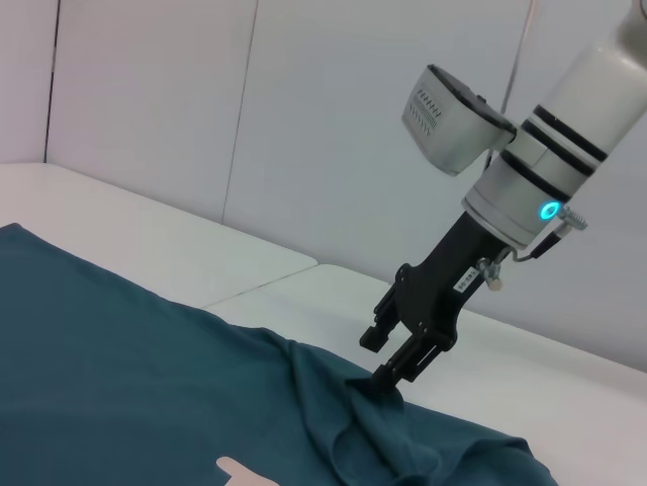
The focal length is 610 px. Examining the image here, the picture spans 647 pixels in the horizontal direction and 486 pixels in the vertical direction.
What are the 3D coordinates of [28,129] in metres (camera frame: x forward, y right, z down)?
(1.076, -0.498, -0.204)

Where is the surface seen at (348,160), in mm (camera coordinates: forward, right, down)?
(892, 46, -126)

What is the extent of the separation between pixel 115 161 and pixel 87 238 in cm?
31.7

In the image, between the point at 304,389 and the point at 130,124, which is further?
the point at 130,124

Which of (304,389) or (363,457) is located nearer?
(363,457)

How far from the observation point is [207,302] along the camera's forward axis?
670mm

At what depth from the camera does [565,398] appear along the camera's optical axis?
2.051 ft

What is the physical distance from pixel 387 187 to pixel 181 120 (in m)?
0.364

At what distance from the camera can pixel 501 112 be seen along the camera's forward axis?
79.6 centimetres

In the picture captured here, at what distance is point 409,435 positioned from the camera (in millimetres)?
481

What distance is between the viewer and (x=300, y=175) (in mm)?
927

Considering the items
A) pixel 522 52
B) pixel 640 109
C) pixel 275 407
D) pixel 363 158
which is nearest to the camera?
pixel 640 109

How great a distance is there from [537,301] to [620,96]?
1.522 ft

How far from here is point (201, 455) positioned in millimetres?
410

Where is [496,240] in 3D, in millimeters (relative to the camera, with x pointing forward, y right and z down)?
(435, 127, -5)

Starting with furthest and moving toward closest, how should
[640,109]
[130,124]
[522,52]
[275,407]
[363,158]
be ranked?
[130,124] → [363,158] → [522,52] → [275,407] → [640,109]

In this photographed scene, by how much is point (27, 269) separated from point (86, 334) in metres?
0.154

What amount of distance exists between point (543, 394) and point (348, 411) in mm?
240

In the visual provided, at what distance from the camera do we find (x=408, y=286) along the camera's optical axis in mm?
489

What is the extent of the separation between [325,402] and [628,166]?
49.1cm

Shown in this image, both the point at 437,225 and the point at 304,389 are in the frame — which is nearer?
the point at 304,389

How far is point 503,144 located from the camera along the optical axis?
1.390 ft

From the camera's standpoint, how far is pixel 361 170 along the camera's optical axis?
886mm
